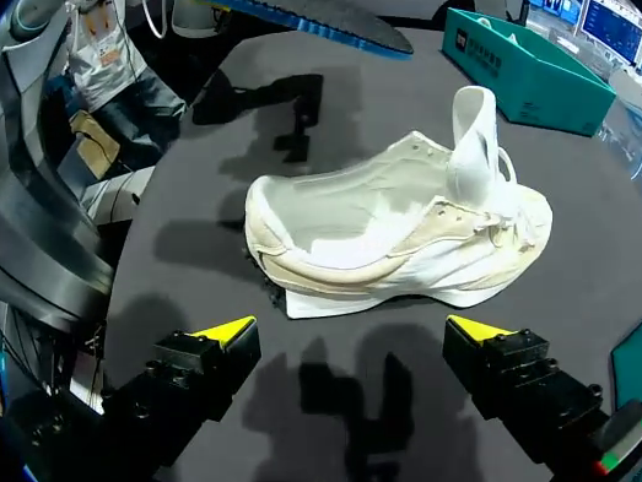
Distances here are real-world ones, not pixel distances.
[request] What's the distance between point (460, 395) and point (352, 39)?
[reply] 253 mm.
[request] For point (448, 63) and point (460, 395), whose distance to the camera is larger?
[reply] Point (448, 63).
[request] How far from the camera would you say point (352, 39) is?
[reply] 75 mm.
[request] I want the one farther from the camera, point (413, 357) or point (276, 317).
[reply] Point (276, 317).
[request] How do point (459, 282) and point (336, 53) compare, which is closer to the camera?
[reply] Point (459, 282).
